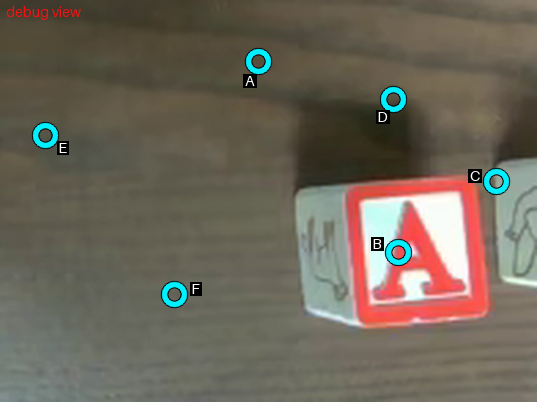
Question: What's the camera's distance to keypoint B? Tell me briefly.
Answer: It's 0.199 m away.

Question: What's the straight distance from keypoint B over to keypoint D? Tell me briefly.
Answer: About 0.050 m apart.

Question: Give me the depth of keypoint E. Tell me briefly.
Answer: 0.205 m, roughly.

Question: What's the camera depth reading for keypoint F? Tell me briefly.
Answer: I'd say 0.214 m.

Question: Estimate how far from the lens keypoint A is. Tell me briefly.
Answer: 0.222 m, roughly.

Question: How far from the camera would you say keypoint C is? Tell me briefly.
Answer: Estimated at 0.239 m.

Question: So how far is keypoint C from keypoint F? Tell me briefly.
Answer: About 0.085 m.

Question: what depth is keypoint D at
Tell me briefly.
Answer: Close to 0.233 m.

